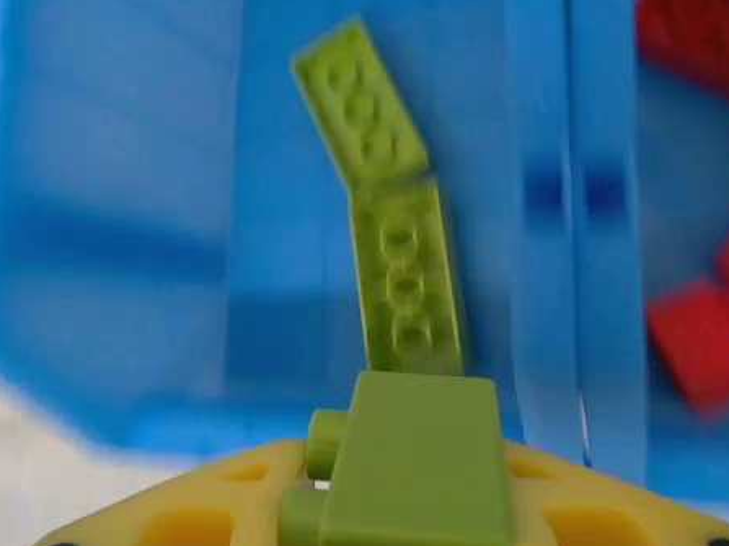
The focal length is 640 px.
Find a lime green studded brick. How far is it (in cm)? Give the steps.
Pixel: (374, 140)
Endpoints: (320, 130), (397, 91)
Apparent size = sqrt((397 - 320)^2 + (130 - 91)^2) = 86 px
Actual size ≈ 3.2 cm
Depth = focal length * actual size / apparent size = 640 * 3.2 / 86 = 23.8 cm
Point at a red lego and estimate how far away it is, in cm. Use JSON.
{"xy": [721, 369], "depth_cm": 16.9}
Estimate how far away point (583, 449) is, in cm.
11.1
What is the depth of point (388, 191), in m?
0.223
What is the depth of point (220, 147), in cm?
25.8
